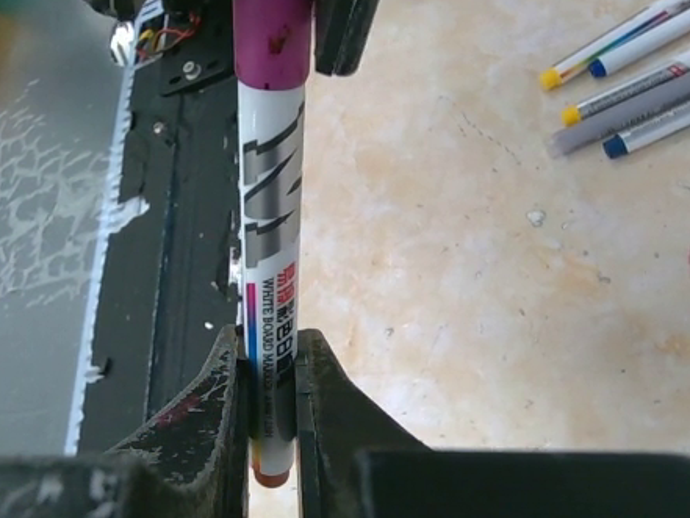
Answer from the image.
Q1. camera to point (556, 407) distance pls
Report lengths in cm.
A1. Approx. 26.6 cm.

Q2. I'm wondering how far point (556, 407) is from point (407, 294). Report lengths in cm.
A2. Approx. 8.9 cm.

Q3. Could you estimate how far point (506, 343) is from the camera in cm?
A3. Approx. 28.6 cm.

Q4. More than 23 cm between the camera and point (600, 2)? Reply YES or NO.
A4. YES.

Q5. Less than 20 cm between the lens and point (155, 71)? Reply YES or NO.
A5. NO.

Q6. Work out how far point (155, 71) is from point (506, 343). Report lengths in cm.
A6. Approx. 35.5 cm.

Q7. Find the distance between point (493, 133) and the camera. Report lengths in cm.
A7. Approx. 33.2 cm.

